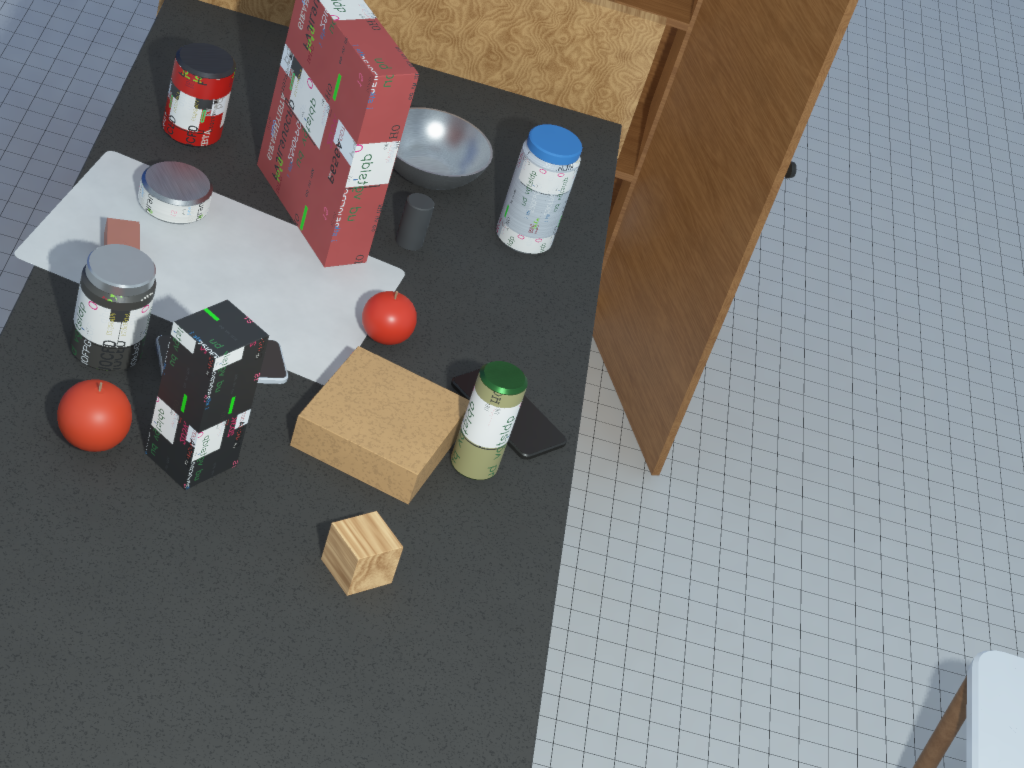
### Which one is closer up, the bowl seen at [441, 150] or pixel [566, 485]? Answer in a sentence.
Pixel [566, 485] is closest.

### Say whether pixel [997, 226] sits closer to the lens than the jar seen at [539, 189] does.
no

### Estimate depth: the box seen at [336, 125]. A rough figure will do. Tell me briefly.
Roughly 2.5 metres from the viewpoint.

